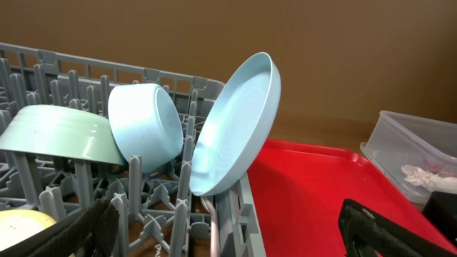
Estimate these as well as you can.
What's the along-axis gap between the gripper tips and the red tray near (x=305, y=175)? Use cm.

It's 26.9 centimetres.

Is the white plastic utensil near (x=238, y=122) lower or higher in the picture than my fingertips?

The white plastic utensil near (x=238, y=122) is higher in the picture.

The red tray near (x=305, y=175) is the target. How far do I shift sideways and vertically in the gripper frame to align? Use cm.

The alignment correction needed for the red tray near (x=305, y=175) in the gripper's frame is 13.9 centimetres right and 18.9 centimetres down.

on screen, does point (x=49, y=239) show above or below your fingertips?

Point (x=49, y=239) appears below the fingertips in the image.

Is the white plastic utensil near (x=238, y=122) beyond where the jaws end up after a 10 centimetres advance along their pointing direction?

Yep.

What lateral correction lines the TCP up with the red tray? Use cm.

Roughly 13.9 centimetres right for the red tray.

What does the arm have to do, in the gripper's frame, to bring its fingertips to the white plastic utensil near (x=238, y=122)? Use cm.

It's 1.4 centimetres right, 5.9 centimetres down and 21.8 centimetres forward.

